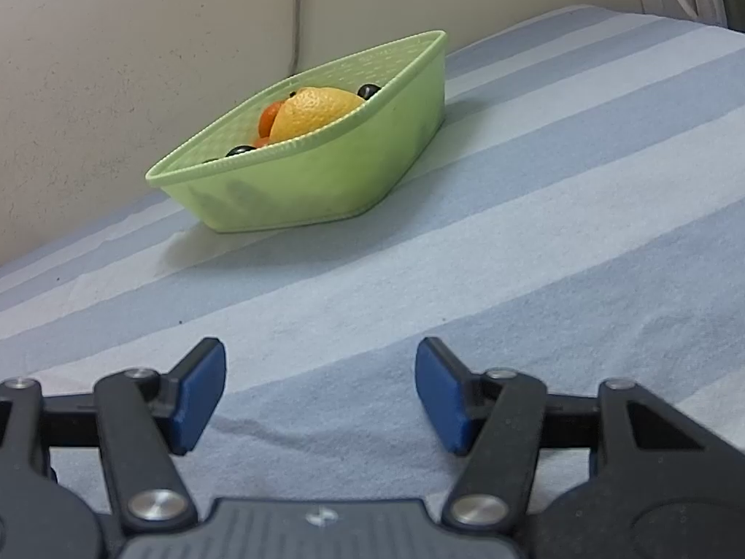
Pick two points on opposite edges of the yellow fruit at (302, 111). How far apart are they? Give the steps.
True span ≈ 4.4 cm
Edges: (271, 126), (346, 91)
Apparent span = √((346 − 271)² + (126 − 91)²) = 83 px
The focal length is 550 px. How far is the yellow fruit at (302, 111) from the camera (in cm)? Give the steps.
Depth = focal length × true span ÷ apparent span = 550 × 4.4 ÷ 83 = 29.2 cm
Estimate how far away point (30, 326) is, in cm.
35.9
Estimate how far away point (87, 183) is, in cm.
57.5
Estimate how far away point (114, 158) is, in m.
0.563
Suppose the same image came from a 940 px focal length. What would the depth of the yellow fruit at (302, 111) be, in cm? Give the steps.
Depth = focal length × true span ÷ apparent span = 940 × 4.4 ÷ 83 = 49.8 cm
